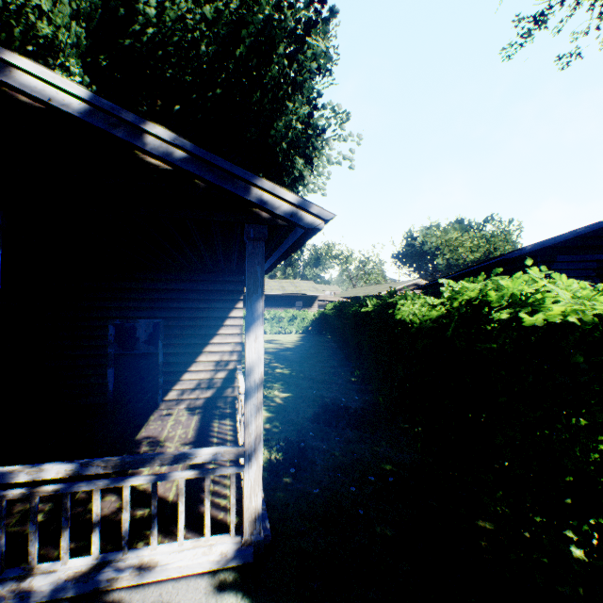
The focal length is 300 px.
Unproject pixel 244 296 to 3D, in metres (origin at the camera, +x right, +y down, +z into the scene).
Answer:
(-7.37, -0.67, 38.97)

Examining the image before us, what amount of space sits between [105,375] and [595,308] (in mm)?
8752

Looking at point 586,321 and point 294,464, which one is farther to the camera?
point 294,464

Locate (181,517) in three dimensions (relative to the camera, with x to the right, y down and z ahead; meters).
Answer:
(-1.24, 2.24, 3.12)

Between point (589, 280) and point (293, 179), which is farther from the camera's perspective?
point (293, 179)

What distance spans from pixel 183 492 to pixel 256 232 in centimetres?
283

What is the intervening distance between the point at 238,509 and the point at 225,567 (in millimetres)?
749

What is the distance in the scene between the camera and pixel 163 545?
123 inches

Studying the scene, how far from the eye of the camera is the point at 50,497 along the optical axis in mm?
4094

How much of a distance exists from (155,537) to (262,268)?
9.73ft

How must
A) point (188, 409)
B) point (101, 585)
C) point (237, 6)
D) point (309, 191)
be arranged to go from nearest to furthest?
point (101, 585)
point (188, 409)
point (237, 6)
point (309, 191)

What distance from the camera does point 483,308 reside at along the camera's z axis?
11.0ft

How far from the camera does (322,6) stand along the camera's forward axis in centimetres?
949

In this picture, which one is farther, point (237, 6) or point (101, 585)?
point (237, 6)

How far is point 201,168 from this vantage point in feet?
8.70

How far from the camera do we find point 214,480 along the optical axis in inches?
178

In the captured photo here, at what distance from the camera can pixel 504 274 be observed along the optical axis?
40.7 feet

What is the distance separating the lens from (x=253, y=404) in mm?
3244

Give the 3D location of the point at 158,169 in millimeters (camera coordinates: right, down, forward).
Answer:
(-1445, -1340, 3053)

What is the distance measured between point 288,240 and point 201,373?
5456 mm

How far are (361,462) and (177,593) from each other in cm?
331

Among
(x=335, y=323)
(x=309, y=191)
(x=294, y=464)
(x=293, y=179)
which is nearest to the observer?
(x=294, y=464)

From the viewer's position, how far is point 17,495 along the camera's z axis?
2.78m
